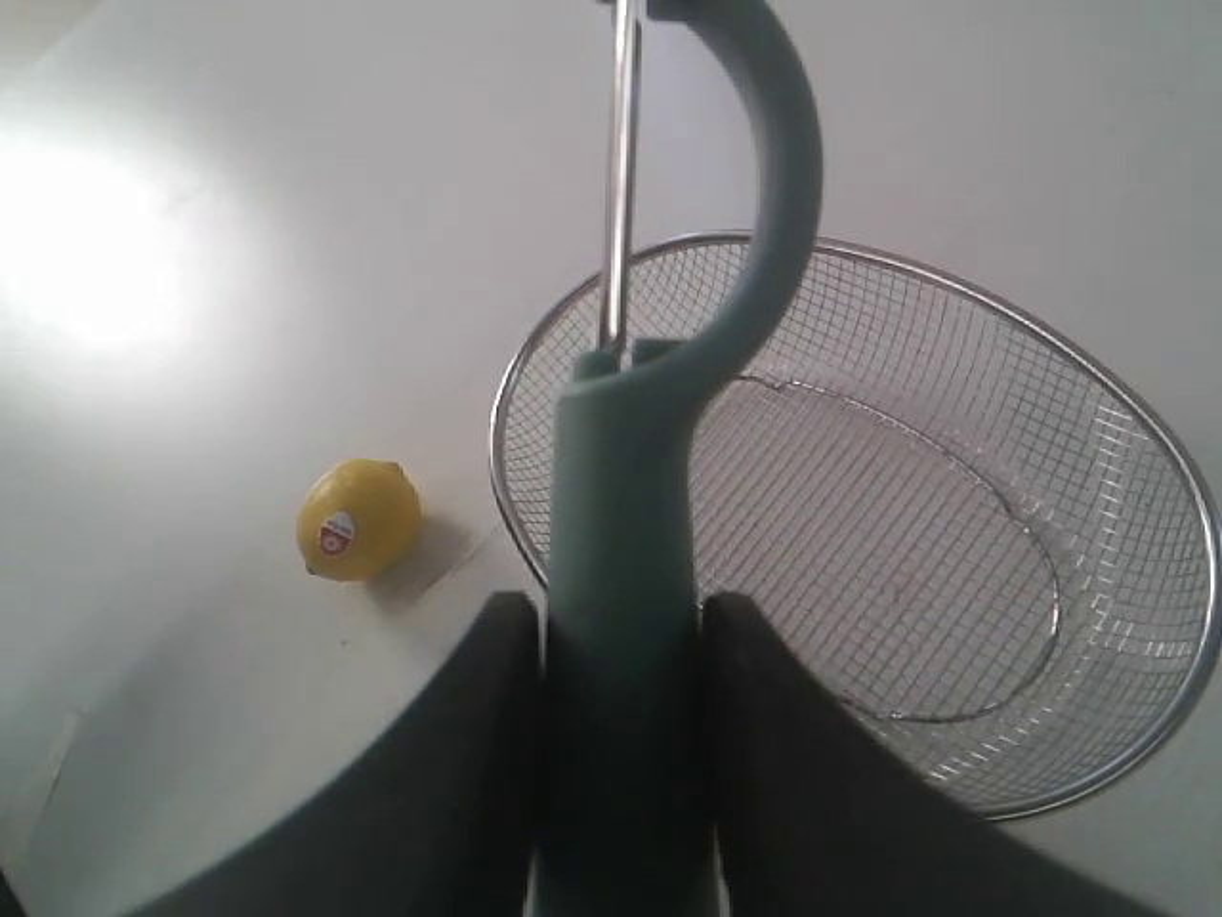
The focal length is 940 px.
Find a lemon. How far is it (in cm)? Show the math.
Pixel: (358, 520)
Edge pixels: (298, 519), (421, 519)
Apparent size = 421 − 298 = 123 px
True size ≈ 5.9 cm
Distance from the camera = focal length × true size ÷ apparent size = 940 × 5.9 ÷ 123 = 45.1 cm
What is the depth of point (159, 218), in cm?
74.1
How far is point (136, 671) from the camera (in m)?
0.515
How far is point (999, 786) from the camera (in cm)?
32.1
